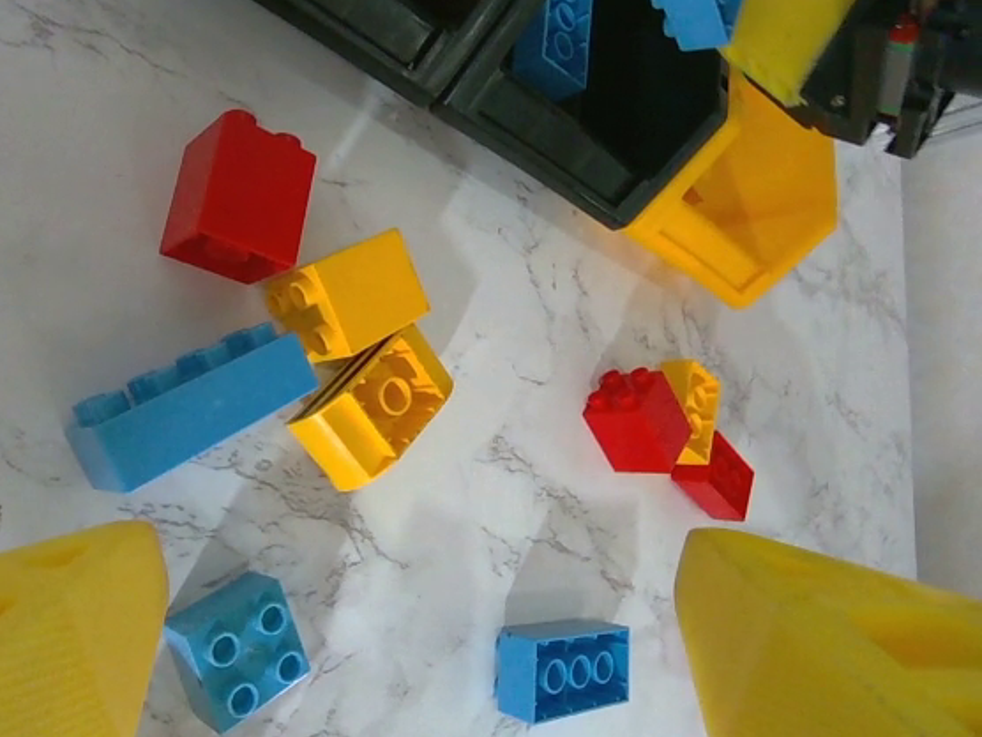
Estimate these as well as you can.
How far must you still advance to be level with the light-blue lego at <237, 653>?
Answer:
The light-blue lego at <237, 653> is 2.2 inches ahead.
Tell me how far the end effector's fingertips are from the long blue lego at <551, 48>.
Answer:
Roughly 11.1 inches.
how much to nudge the hand left or right for the light-blue lego at <237, 653>
Answer:
About 2.0 inches to the left, I think.
Vertically, in the tool's frame, how far is it from the tool tip's line to the light-blue lego at <237, 653>?
Answer:
I'd say 3.8 inches down.
